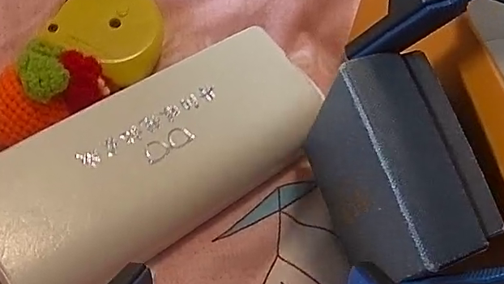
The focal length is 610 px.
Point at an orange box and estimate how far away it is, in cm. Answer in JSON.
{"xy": [492, 94], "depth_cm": 19.6}
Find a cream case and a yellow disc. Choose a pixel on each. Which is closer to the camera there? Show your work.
Cream case: at (135, 159), depth ≈ 22.5 cm
Yellow disc: at (111, 33), depth ≈ 27.2 cm
Comparison: 22.5 < 27.2
Closer to the camera: cream case
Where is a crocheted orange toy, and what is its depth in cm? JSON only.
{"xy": [30, 94], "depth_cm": 22.9}
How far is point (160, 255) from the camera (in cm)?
23.6
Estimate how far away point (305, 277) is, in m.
0.251
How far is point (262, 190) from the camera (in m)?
0.264
